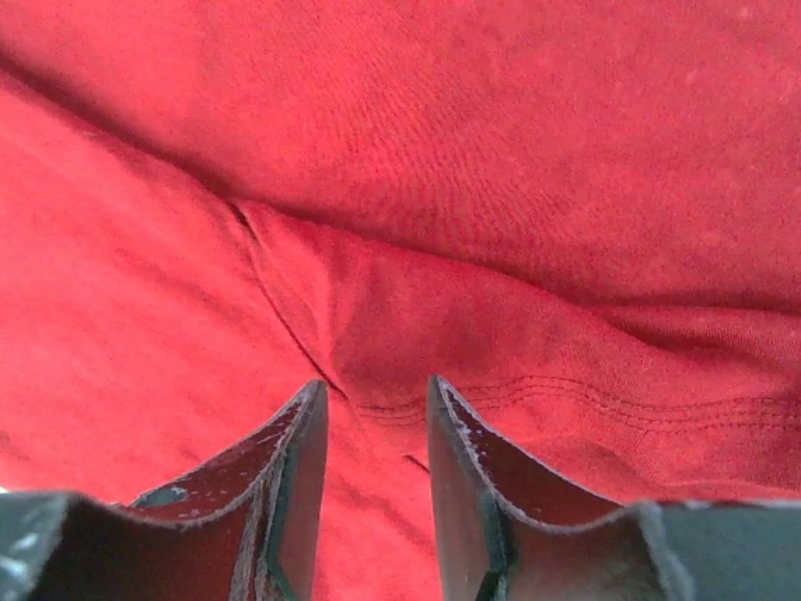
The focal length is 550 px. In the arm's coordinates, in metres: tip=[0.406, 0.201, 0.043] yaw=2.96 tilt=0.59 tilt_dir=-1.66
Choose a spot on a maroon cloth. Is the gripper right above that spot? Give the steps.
Maroon cloth: at (552, 192)
Where the gripper would land: (381, 374)
Error right in the picture ~ 0.047 m
Error up in the picture ~ 0.052 m
Picture right, in the arm's axes = (cos(yaw), sin(yaw)) = (cos(2.96), sin(2.96)) = (-0.984, 0.181)
Picture up, in the arm's axes = (-sin(yaw), cos(yaw)) = (-0.181, -0.984)
Move = error right * picture right + error up * picture up = 0.047 * (-0.984, 0.181) + 0.052 * (-0.181, -0.984) = (-0.056, -0.043) m
Target = tip + move = (0.406, 0.201) + (-0.056, -0.043) = (0.350, 0.158) m
Distance to move = sqrt((-0.056)**2 + (-0.043)**2) = 0.071 m
Lined up (within 0.02 m)? 0.071 >= 0.02, so no
